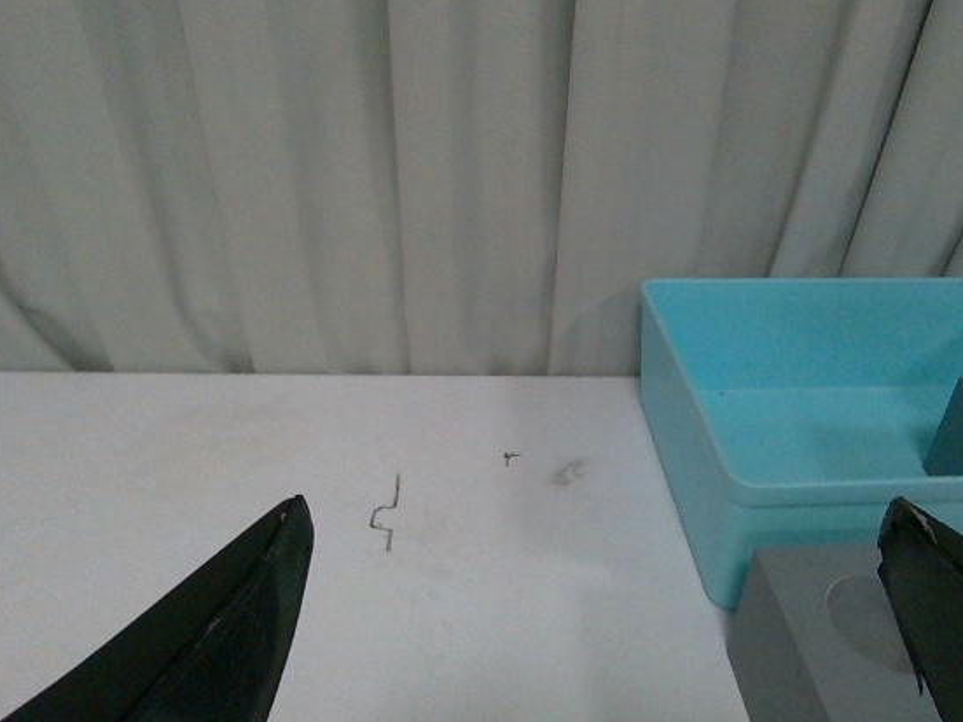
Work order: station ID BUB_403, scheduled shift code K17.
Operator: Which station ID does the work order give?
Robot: The work order gives the station ID as BUB_403.
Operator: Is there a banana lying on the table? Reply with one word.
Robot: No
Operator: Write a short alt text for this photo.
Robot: A gripper's dark fingers reach over a white table holding a blue bin and a grey block, with a pale curtain behind.
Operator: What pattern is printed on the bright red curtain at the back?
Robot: The curtain is pale grey and plain, not red.
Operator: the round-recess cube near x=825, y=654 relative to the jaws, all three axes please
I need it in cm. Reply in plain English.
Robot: Move the gripper 11.5 centimeters right, 17.4 centimeters down and 10.5 centimeters forward.
